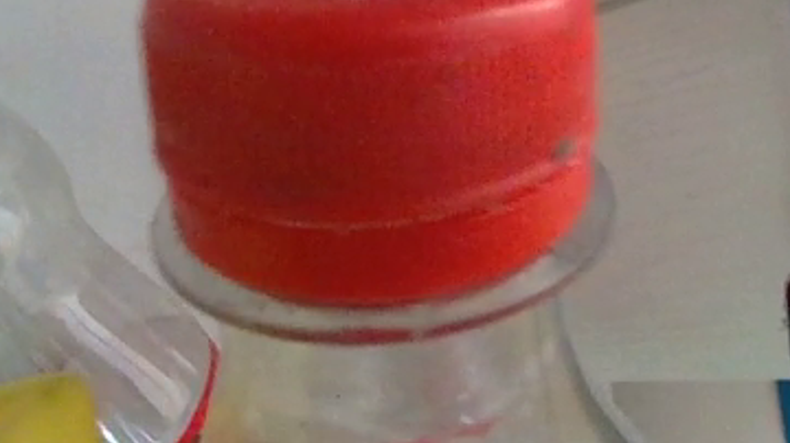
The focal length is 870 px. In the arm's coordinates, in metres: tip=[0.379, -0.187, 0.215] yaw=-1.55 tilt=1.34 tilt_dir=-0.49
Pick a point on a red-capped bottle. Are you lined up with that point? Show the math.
Red-capped bottle: at (374, 84)
Spot straight below the gripper: (469, 416)
Error right in the image ~ -0.040 m
Error up in the image ~ 0.017 m
Image right, in the arm's axes = (cos(yaw), sin(yaw)) = (cos(-1.55), sin(-1.55)) = (0.021, -1.000)
Image up, in the arm's axes = (-sin(yaw), cos(yaw)) = (1.000, 0.021)
Move = error right * image right + error up * image up = -0.040 * (0.021, -1.000) + 0.017 * (1.000, 0.021) = (0.016, 0.040) m
Target = tip + move = (0.379, -0.187) + (0.016, 0.040) = (0.395, -0.147) m
Distance to move = sqrt(0.016**2 + 0.040**2) = 0.043 m
Lined up (within 0.02 m)? 0.043 >= 0.02, so no
